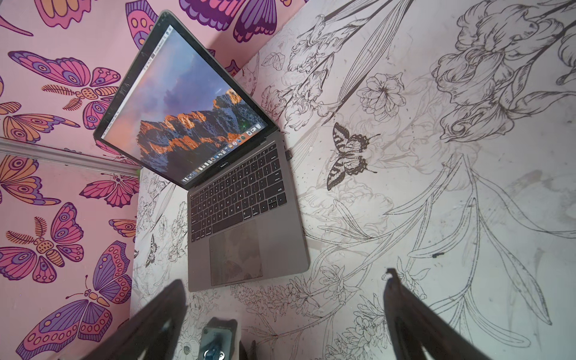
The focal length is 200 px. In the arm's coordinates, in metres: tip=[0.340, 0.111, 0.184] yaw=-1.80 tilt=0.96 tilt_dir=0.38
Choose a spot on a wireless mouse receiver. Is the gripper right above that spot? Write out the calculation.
Wireless mouse receiver: at (288, 153)
Spot straight below the gripper: (382, 261)
Gap right in the image ≈ -0.123 m
Gap up in the image ≈ 0.146 m
Image right, in the arm's axes = (cos(yaw), sin(yaw)) = (cos(-1.80), sin(-1.80)) = (-0.227, -0.974)
Image up, in the arm's axes = (-sin(yaw), cos(yaw)) = (0.974, -0.227)
Move = gap right × image right + gap up × image up = -0.123 × (-0.227, -0.974) + 0.146 × (0.974, -0.227) = (0.170, 0.087) m
New position = tip + move = (0.340, 0.111) + (0.170, 0.087) = (0.510, 0.198) m
Distance to move = √(0.170² + 0.087²) = 0.191 m
Lined up (within 0.02 m)? 0.191 ≥ 0.02, so no
